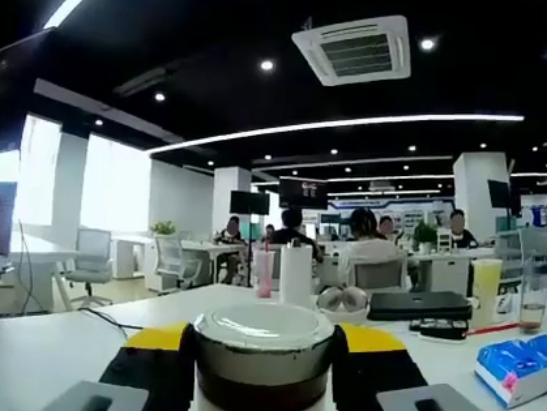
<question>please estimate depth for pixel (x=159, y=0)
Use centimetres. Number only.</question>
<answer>182.1</answer>
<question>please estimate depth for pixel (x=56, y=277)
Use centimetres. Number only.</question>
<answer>152.1</answer>
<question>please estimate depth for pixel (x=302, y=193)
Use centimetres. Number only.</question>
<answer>309.9</answer>
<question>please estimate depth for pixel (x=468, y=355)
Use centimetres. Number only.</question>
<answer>39.2</answer>
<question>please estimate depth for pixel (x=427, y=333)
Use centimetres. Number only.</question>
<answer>55.4</answer>
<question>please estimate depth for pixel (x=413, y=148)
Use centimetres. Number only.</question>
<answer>492.7</answer>
